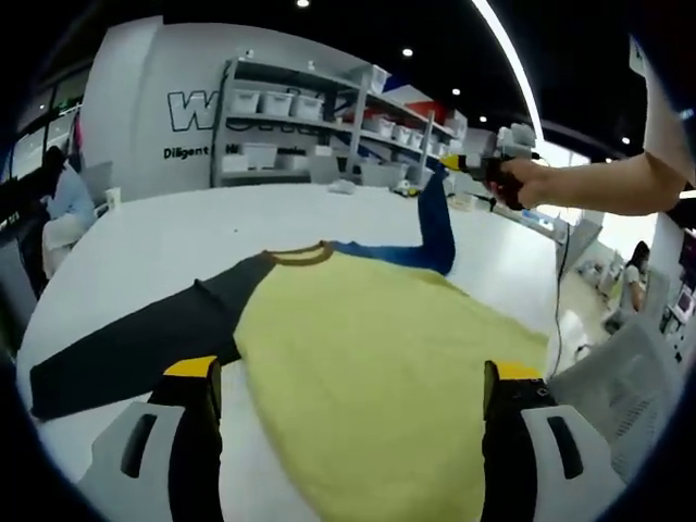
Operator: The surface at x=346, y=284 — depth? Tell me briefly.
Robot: The camera is 0.33 m from the surface at x=346, y=284.
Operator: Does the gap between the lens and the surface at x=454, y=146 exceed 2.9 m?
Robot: yes
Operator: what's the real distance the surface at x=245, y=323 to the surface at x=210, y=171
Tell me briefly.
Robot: Roughly 2.55 m in a straight line.
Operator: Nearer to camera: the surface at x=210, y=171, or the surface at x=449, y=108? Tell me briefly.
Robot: the surface at x=210, y=171
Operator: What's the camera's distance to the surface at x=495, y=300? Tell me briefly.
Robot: Depth: 0.35 m.
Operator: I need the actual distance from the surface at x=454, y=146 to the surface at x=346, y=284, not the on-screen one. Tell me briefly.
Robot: They're about 5.19 m apart.
